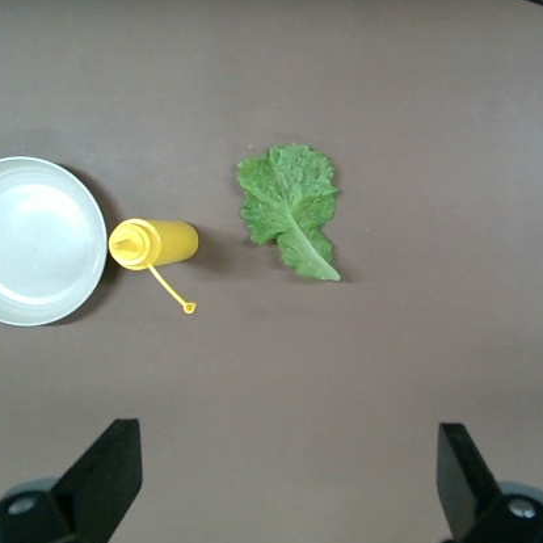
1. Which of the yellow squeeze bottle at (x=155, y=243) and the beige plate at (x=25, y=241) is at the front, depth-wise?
yellow squeeze bottle
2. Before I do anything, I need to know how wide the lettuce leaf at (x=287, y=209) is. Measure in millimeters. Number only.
108
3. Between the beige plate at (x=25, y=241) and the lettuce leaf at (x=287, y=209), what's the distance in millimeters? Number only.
322
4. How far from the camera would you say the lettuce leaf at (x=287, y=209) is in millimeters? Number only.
578
